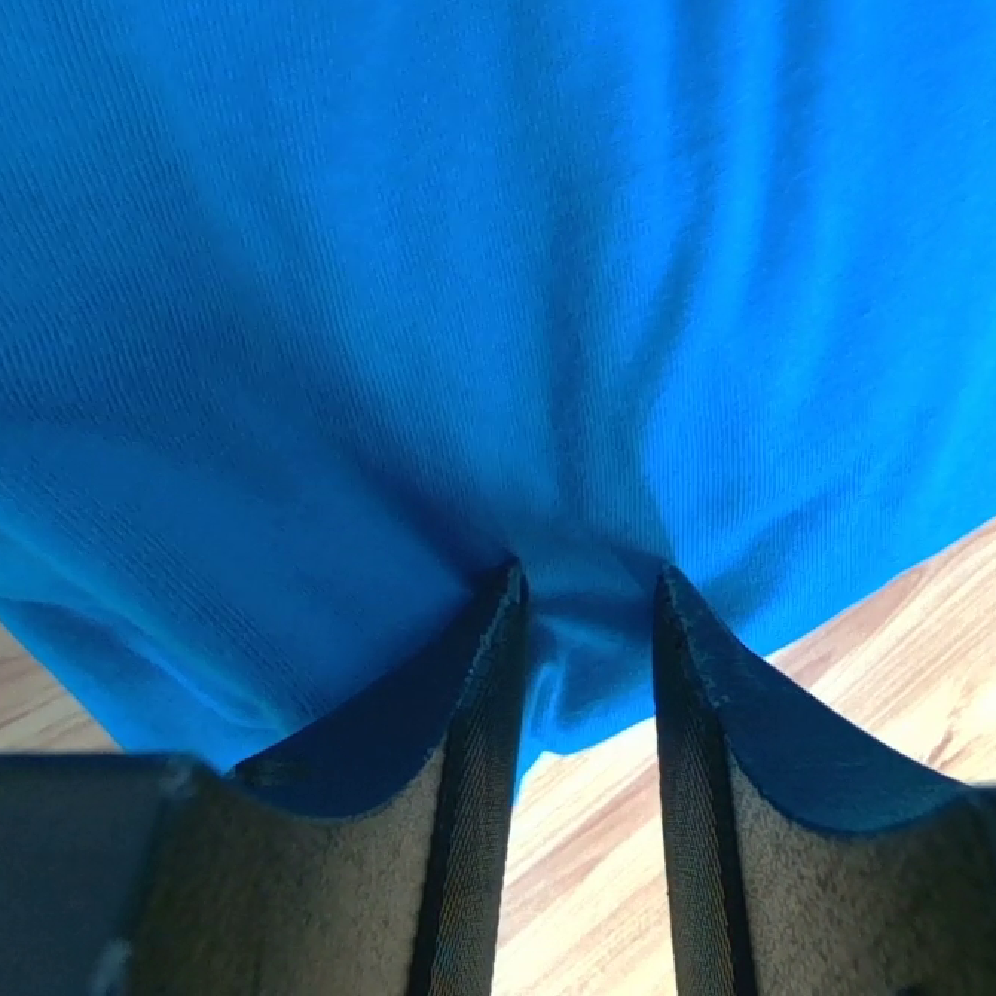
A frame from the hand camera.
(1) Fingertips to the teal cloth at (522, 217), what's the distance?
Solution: 6cm
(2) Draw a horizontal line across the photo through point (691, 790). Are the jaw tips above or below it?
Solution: above
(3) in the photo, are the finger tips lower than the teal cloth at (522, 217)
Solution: yes
